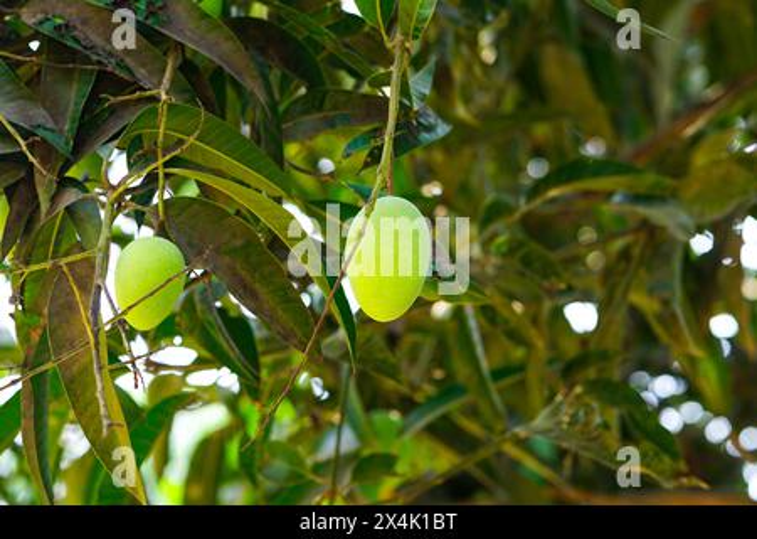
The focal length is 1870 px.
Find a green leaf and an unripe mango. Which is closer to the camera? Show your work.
Green leaf: pixel (84, 369), depth ≈ 145.8 cm
Unripe mango: pixel (389, 258), depth ≈ 128.7 cm
Depths: 128.7 < 145.8
Closer: unripe mango
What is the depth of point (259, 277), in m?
1.444
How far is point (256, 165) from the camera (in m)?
1.453
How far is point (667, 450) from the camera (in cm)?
188.6
